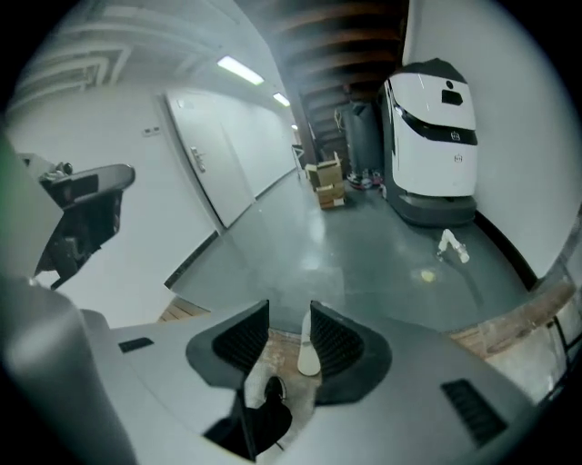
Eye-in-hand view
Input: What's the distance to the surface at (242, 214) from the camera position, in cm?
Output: 216.7 cm
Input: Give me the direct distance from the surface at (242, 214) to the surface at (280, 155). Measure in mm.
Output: 2759 mm
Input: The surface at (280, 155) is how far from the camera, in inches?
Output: 152.6 in
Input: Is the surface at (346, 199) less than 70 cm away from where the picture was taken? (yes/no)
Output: no
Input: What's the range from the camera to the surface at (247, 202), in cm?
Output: 234.6 cm
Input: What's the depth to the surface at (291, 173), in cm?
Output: 433.4 cm
